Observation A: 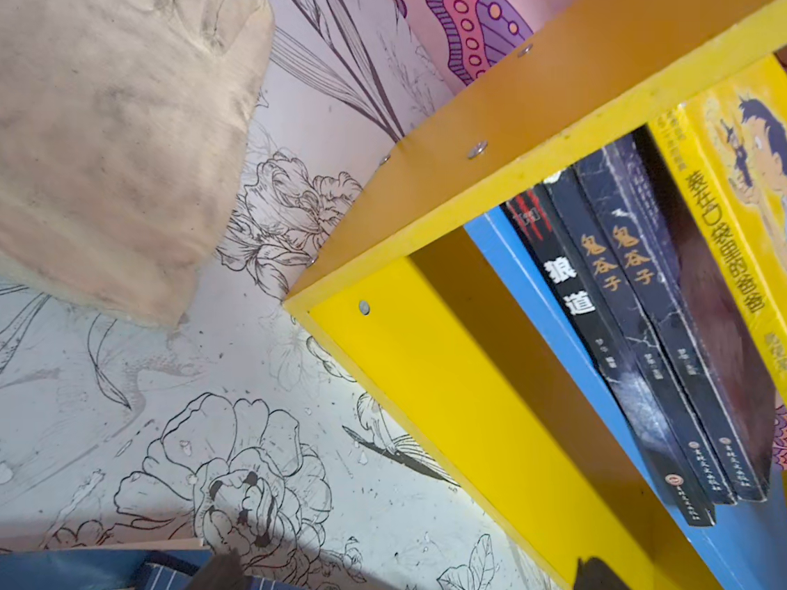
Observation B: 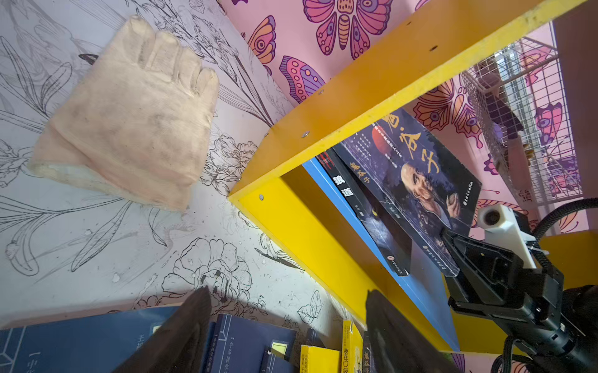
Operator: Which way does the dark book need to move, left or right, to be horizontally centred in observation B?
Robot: left
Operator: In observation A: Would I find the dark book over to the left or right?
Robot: right
